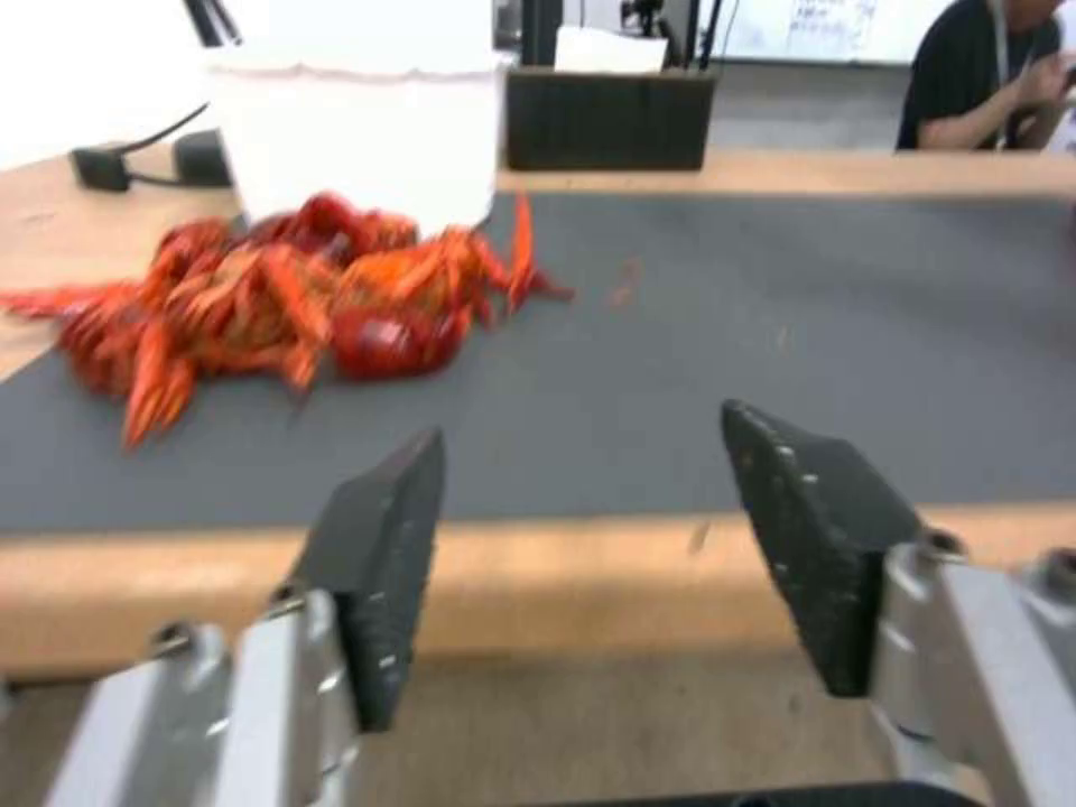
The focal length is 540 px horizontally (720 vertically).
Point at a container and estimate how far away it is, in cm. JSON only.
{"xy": [382, 130], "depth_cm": 32.6}
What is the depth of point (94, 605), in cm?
15.4
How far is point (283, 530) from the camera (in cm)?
17.1
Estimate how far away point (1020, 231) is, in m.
0.449
